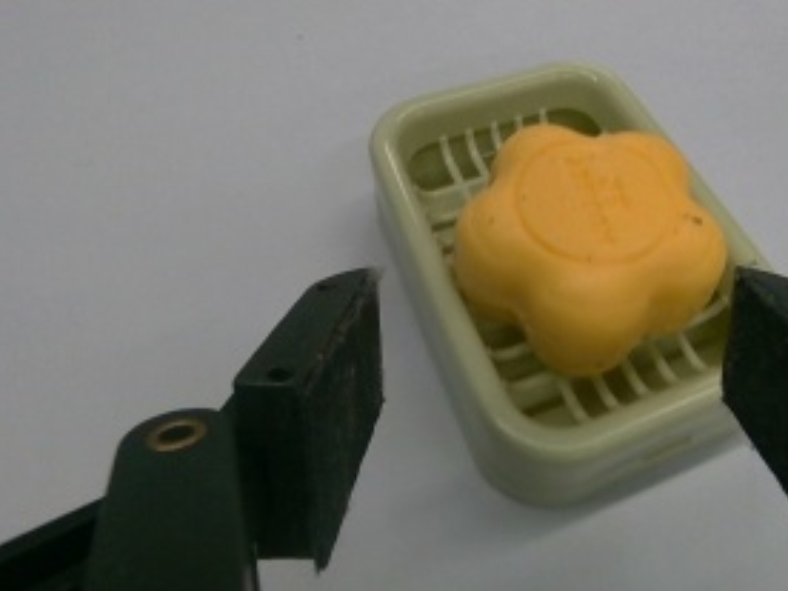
need width of the orange flower-shaped soap bar seen at <592, 246>
Use mm.
=> 63 millimetres
what is distance of the orange flower-shaped soap bar seen at <592, 246> to the camera
Use mm.
=> 147 millimetres
